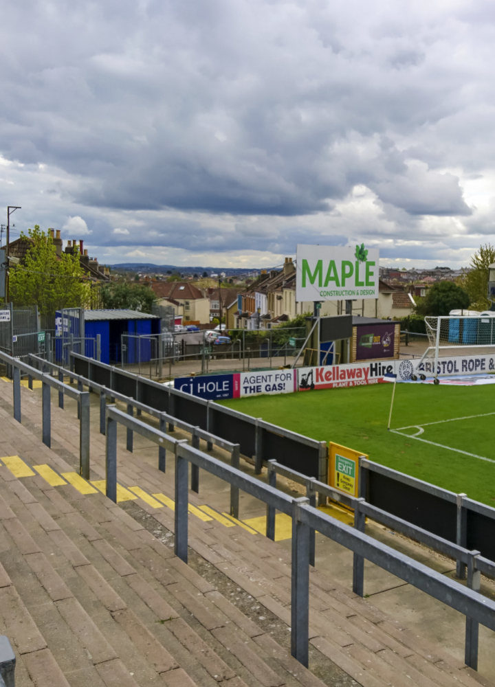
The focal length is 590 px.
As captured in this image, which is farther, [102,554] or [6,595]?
[102,554]

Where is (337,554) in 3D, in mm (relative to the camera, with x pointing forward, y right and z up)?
(9242, 1417, -3313)

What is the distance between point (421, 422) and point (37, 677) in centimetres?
1888

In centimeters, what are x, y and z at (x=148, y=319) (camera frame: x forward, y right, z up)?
(3497, -589, 145)

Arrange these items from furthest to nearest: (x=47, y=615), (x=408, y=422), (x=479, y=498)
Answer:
(x=408, y=422), (x=479, y=498), (x=47, y=615)

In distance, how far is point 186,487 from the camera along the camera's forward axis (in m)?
4.86

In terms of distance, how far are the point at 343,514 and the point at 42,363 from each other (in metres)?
7.46

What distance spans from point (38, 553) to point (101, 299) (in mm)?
59132

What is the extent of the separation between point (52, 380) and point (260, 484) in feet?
15.0

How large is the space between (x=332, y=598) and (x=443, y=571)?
5.26m

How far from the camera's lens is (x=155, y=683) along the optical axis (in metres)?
3.28

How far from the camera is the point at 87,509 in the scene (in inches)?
227

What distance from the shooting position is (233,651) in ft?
11.9

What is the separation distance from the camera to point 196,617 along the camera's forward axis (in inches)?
156

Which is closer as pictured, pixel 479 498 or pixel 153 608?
pixel 153 608

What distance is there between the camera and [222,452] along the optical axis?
50.0 ft

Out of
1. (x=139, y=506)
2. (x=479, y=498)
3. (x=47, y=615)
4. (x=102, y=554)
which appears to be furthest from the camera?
(x=479, y=498)

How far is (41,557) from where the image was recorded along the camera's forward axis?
4629 mm

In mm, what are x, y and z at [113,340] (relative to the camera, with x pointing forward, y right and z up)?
(34406, -7840, 180)

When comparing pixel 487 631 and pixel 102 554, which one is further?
pixel 487 631

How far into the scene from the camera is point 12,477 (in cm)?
654

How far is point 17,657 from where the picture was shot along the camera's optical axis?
3.39 m

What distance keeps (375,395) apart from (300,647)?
23040 millimetres
